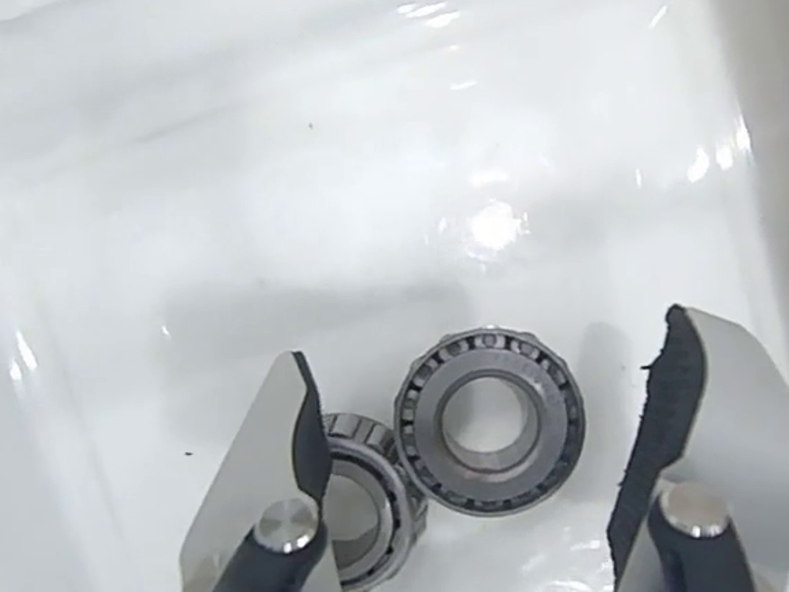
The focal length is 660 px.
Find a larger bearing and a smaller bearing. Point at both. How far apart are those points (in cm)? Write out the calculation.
Larger bearing: pixel (491, 425), depth ≈ 13.8 cm
Smaller bearing: pixel (358, 502), depth ≈ 13.0 cm
Offset in the image plane ≈ 3.0 cm
Depth offset = 13.8 − 13.0 = 0.8 cm
Straight-line distance = √(offset in the image plane² + depth offset²) = √(3.0² + 0.8²) = 3.1 cm
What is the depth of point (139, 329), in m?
0.142
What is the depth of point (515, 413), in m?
0.137
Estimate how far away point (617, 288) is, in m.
0.143
